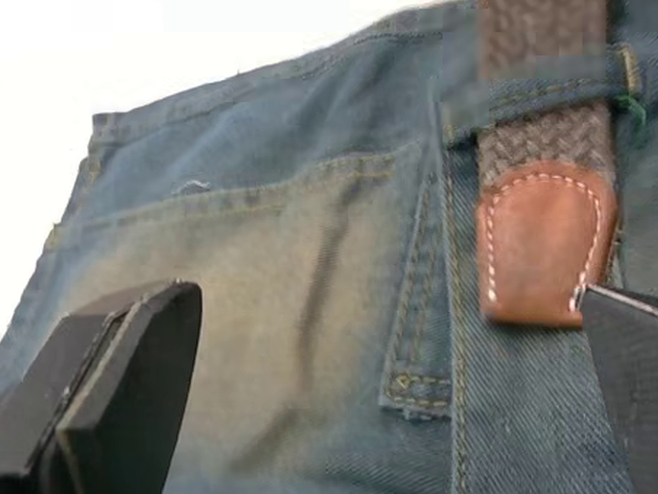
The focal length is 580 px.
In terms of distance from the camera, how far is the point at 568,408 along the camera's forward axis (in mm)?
115

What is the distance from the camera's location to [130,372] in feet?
0.22

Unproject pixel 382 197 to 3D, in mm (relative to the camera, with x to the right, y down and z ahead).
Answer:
(18, -16, 192)

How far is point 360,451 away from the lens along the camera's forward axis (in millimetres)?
146

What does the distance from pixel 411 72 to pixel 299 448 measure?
141mm

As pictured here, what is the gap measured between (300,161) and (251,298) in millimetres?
60

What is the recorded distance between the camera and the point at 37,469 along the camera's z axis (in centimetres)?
5.4

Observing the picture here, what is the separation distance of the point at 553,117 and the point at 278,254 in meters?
0.11

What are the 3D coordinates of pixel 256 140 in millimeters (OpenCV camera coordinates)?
(-31, -45, 253)

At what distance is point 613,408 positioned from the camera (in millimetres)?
88

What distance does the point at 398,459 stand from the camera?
0.449 ft

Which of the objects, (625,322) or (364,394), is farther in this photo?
(364,394)

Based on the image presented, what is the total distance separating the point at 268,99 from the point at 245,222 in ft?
0.21

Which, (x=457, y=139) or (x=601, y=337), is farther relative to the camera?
(x=457, y=139)

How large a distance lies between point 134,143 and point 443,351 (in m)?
0.24

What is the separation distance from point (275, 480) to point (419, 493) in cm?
4.9

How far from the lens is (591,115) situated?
0.14 metres

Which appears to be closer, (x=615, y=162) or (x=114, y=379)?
(x=114, y=379)

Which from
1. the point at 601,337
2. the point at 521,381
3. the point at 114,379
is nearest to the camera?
the point at 114,379

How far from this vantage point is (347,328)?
171 millimetres

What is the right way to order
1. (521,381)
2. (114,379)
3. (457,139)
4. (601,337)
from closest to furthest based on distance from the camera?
(114,379) < (601,337) < (521,381) < (457,139)

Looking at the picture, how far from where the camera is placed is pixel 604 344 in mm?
91

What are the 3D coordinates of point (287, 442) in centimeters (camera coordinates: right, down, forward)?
(-1.2, 5.7, 16.4)
